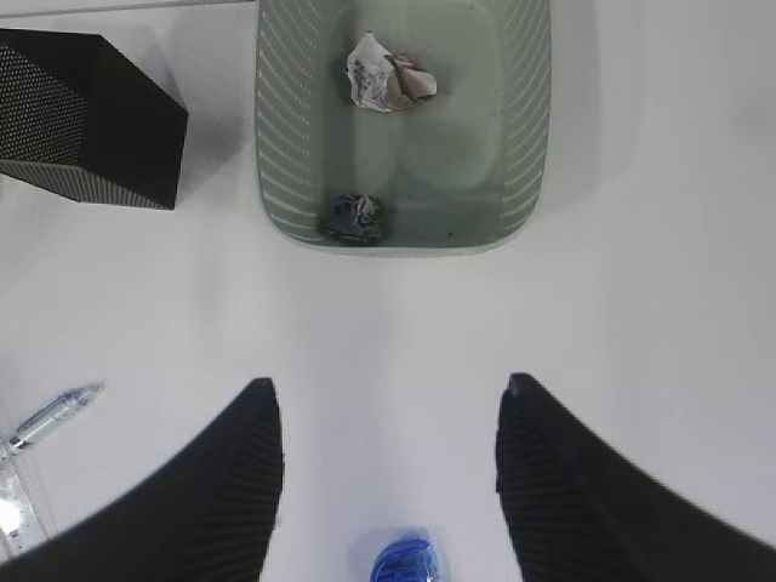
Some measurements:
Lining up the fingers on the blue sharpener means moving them 1.3 centimeters right and 23.5 centimeters down.
